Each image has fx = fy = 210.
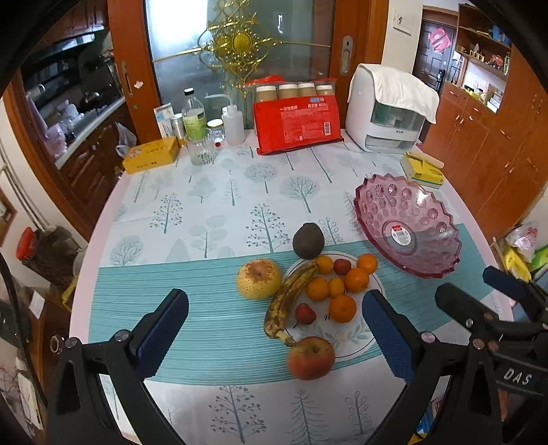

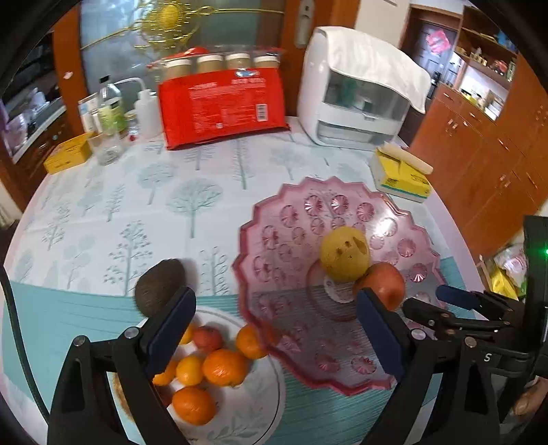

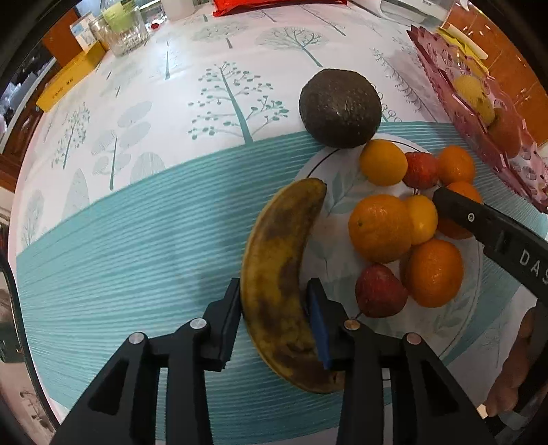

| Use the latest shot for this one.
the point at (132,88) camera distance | 0.171 m |
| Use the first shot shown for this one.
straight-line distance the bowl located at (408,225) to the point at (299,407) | 0.450 m |
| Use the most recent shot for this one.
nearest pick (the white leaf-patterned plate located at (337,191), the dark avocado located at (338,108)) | the dark avocado |
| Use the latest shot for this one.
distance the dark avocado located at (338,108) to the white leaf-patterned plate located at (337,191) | 0.058 m |
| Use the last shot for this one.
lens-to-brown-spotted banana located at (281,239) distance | 0.103 m |
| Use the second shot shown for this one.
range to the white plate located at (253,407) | 0.172 m |
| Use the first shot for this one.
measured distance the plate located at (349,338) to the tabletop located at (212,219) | 0.359 m |
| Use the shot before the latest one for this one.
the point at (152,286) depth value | 0.190 m |
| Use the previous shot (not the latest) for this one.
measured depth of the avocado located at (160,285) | 0.193 m |
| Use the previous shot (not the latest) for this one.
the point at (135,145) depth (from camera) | 0.415 m |
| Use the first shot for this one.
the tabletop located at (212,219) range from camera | 0.445 m |
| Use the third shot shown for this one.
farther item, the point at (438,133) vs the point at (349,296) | the point at (438,133) |
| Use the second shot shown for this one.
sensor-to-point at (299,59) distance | 0.422 m |
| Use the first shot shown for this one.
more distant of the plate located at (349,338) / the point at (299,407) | the plate located at (349,338) |
